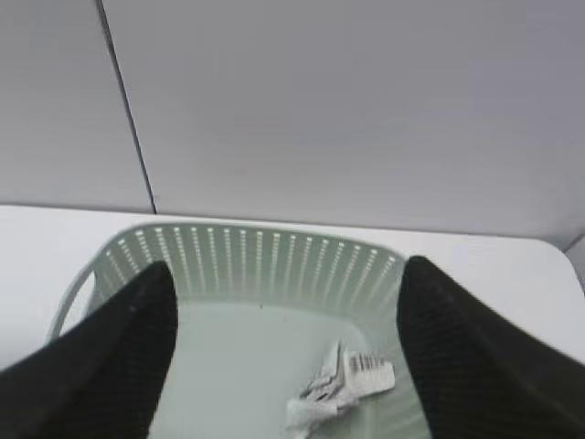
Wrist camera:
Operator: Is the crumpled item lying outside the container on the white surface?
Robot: No, the crumpled item is inside the container.
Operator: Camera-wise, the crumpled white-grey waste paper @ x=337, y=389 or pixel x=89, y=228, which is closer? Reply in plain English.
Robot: The crumpled white-grey waste paper @ x=337, y=389 is closer to the camera.
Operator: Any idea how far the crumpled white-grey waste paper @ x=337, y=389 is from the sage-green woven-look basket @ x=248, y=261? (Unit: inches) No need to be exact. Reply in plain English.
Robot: 4 in or so.
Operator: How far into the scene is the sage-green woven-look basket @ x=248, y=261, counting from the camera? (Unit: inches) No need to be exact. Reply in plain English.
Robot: The sage-green woven-look basket @ x=248, y=261 sits about 13 in away.
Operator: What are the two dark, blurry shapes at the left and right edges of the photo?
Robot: The gripper's fingers
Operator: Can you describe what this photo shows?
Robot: A pale green container with slotted sides sits on a white surface, with a crumpled whitish-grey piece inside it. Two dark, out-of-focus gripper fingers reach in from the sides. Behind the surface is a plain grey background with a thin dark line on the left.
